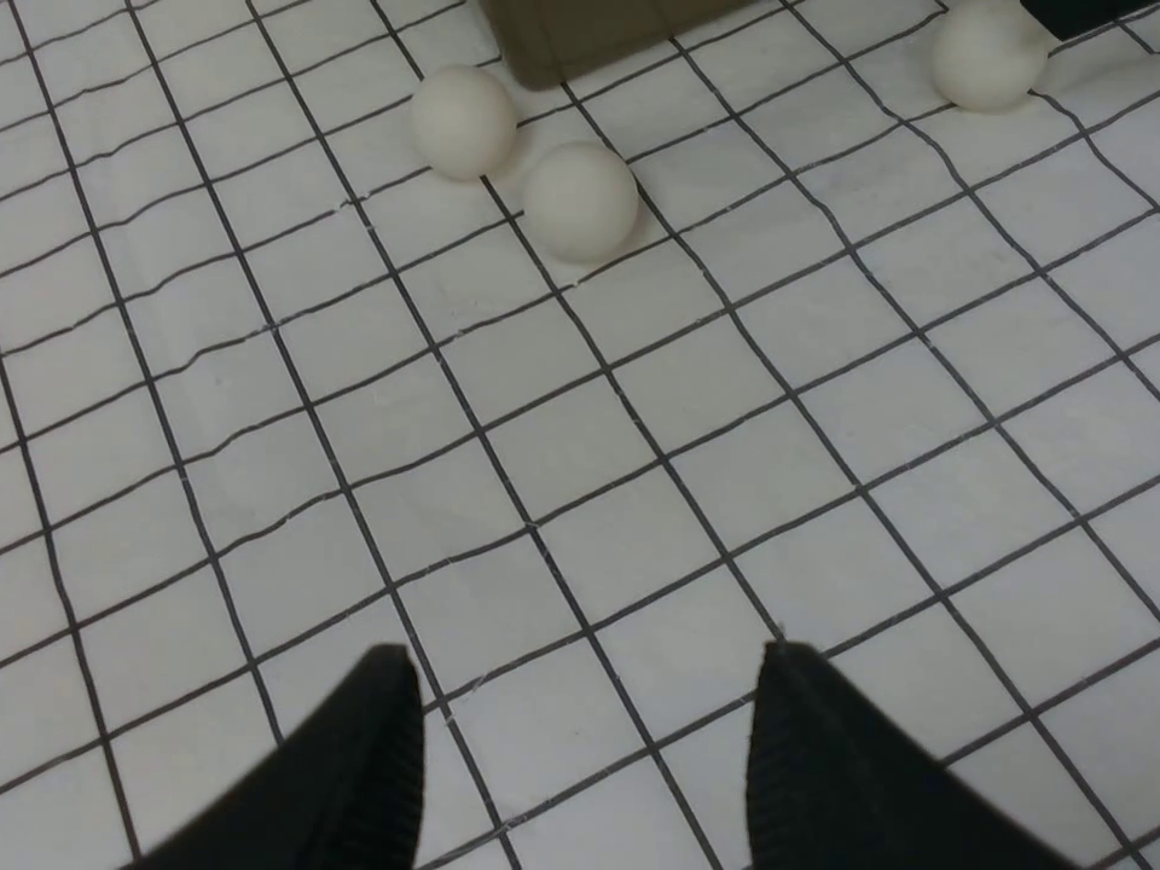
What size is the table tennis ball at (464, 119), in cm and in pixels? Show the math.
Actual size: about 4.0 cm
Edge pixels: (464, 67), (464, 180)
Size in the image = 180 - 67 = 113 px
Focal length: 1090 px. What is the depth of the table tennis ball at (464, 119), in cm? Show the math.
Depth = focal length * actual size / size in the image = 1090 * 4.0 / 113 = 38.6 cm
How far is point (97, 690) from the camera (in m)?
0.34
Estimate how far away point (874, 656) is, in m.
0.32
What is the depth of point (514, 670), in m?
0.33
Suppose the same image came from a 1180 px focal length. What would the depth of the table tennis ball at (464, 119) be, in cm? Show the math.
Depth = focal length * actual size / size in the image = 1180 * 4.0 / 113 = 41.8 cm
